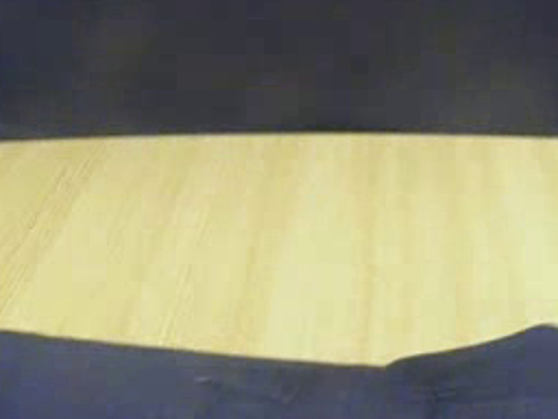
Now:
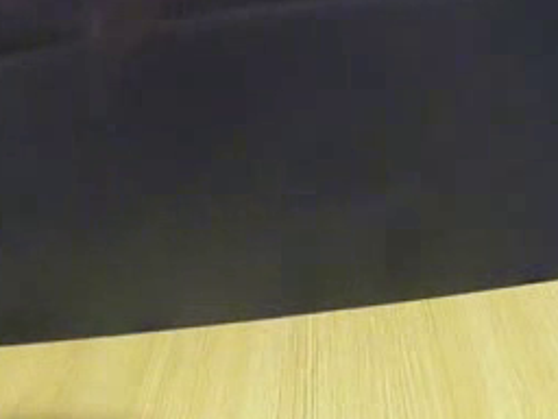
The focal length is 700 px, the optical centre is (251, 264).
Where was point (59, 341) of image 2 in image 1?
[259, 147]
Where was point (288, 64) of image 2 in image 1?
out of view
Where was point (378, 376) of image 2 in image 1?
out of view
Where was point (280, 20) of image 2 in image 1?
out of view
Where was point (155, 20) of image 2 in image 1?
out of view
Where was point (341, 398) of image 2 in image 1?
out of view
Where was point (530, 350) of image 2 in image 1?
out of view
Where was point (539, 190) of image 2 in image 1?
out of view
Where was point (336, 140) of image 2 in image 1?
out of view
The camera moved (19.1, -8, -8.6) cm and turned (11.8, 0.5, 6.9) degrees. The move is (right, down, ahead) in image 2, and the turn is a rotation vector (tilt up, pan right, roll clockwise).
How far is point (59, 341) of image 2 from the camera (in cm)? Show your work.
Same point in image 1: (259, 147)
Lens distortion: too large to triangulate
Estimated depth ≈ 69.5 cm
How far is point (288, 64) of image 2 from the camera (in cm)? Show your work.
Same point in image 1: out of view, so can't triangulate
Estimated depth ≈ 49.0 cm
